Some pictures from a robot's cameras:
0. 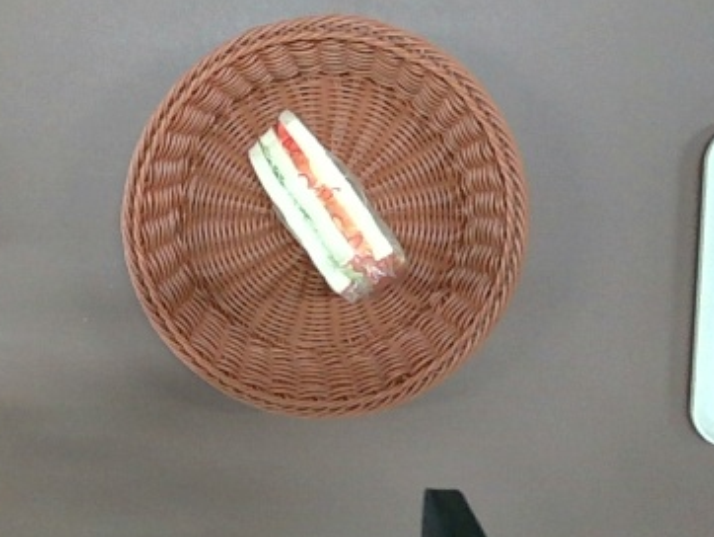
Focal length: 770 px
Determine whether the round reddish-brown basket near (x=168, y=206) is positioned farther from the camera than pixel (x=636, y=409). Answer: No
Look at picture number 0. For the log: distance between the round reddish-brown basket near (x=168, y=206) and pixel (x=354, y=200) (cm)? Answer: 15.6 cm
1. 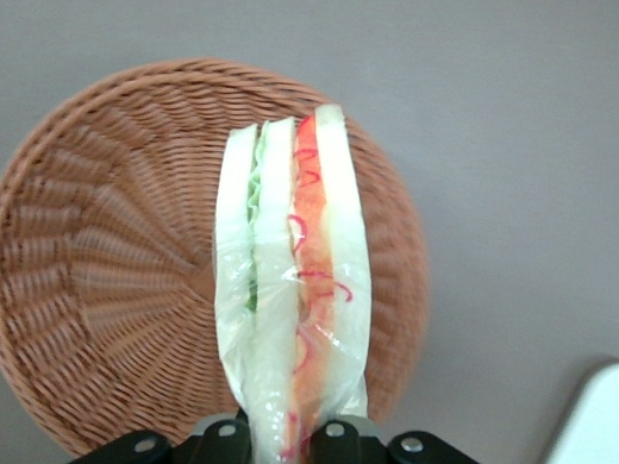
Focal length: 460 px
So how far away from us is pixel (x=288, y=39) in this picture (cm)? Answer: 33.9 cm
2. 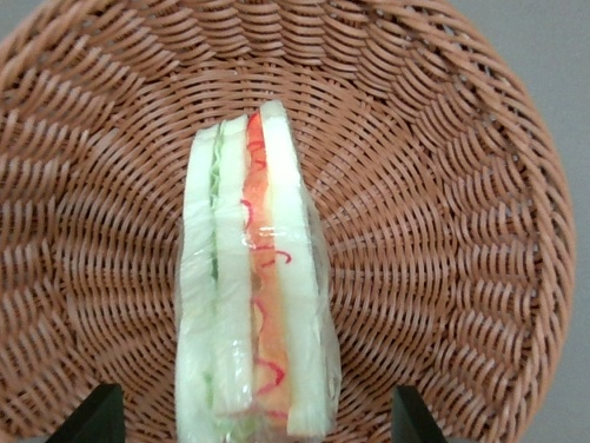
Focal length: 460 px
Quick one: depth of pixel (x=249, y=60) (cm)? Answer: 23.3 cm
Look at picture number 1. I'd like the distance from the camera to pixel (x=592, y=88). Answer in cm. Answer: 33.3 cm
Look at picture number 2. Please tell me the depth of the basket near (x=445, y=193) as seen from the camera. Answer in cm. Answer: 23.8 cm
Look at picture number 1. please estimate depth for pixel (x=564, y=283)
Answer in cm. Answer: 34.6 cm
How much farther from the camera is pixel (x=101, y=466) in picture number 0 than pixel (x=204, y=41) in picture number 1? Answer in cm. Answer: 29.0 cm
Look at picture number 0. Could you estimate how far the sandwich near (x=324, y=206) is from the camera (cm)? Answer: 51.2 cm
